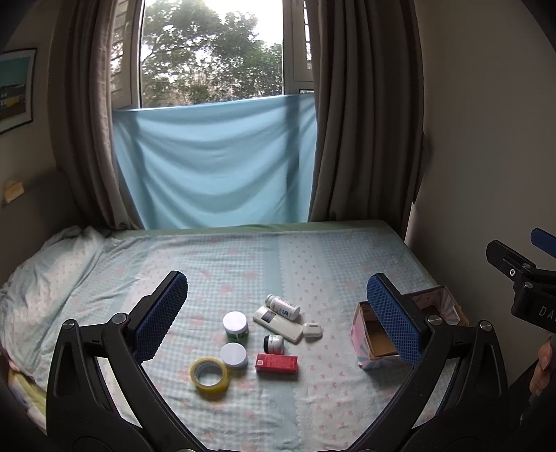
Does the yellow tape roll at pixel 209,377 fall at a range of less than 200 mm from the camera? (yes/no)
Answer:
no
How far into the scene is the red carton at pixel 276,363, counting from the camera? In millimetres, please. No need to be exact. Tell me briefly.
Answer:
Somewhere near 433 mm.
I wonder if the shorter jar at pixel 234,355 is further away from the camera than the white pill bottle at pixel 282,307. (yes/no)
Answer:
no
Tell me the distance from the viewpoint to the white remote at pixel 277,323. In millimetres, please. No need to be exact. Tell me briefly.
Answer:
Estimated at 566 mm.
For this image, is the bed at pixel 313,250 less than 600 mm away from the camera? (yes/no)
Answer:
no
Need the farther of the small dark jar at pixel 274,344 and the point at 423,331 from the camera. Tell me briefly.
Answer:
My answer is the small dark jar at pixel 274,344.
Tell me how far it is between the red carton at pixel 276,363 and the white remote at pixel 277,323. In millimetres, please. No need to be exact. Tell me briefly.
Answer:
I'd say 141 mm.
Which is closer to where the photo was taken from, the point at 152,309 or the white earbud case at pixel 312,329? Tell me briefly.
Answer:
That's the point at 152,309.
